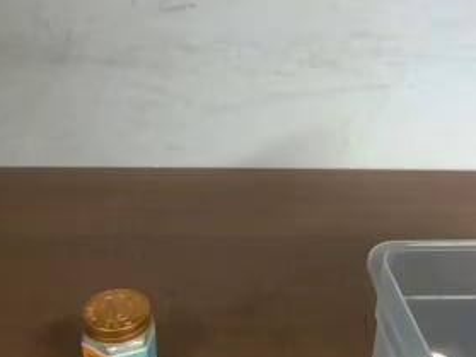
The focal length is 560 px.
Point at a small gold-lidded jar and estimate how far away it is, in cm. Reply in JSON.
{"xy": [120, 327], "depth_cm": 31.8}
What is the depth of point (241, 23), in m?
0.563
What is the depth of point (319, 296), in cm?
42.5
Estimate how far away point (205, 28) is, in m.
0.566
